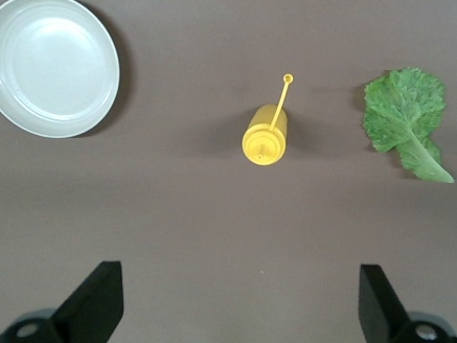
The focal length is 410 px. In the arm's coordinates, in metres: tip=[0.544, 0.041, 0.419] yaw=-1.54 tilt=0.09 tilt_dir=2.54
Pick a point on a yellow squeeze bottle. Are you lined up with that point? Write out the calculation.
Yellow squeeze bottle: at (265, 137)
Where the gripper would land: (271, 135)
Error right in the picture: about -0.008 m
Error up in the picture: about -0.003 m
Picture right, in the arm's axes = (cos(yaw), sin(yaw)) = (cos(-1.54), sin(-1.54)) = (0.031, -1.000)
Picture up, in the arm's axes = (-sin(yaw), cos(yaw)) = (1.000, 0.031)
Move = error right * picture right + error up * picture up = -0.008 * (0.031, -1.000) + (-0.003) * (1.000, 0.031) = (-0.003, 0.008) m
Target = tip + move = (0.544, 0.041) + (-0.003, 0.008) = (0.541, 0.049) m
Distance to move = sqrt((-0.003)^2 + 0.008^2) = 0.009 m
Lined up (within 0.02 m)? 0.009 < 0.02, so yes
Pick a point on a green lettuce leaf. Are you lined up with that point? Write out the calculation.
Green lettuce leaf: at (405, 98)
Where the gripper would land: (271, 135)
Error right in the picture: about 0.175 m
Error up in the picture: about 0.022 m
Picture right, in the arm's axes = (cos(yaw), sin(yaw)) = (cos(-1.54), sin(-1.54)) = (0.031, -1.000)
Picture up, in the arm's axes = (-sin(yaw), cos(yaw)) = (1.000, 0.031)
Move = error right * picture right + error up * picture up = 0.175 * (0.031, -1.000) + 0.022 * (1.000, 0.031) = (0.027, -0.174) m
Target = tip + move = (0.544, 0.041) + (0.027, -0.174) = (0.571, -0.133) m
Distance to move = sqrt(0.027^2 + (-0.174)^2) = 0.176 m
Lined up (within 0.02 m)? 0.176 >= 0.02, so no
